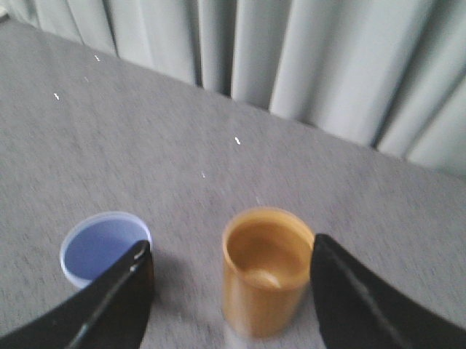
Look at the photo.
Q: Point to a blue cup, then give the depth in centimeters.
A: column 102, row 246, 36.6 cm
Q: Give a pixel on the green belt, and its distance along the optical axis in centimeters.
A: I can't tell, because I don't see any green belt.
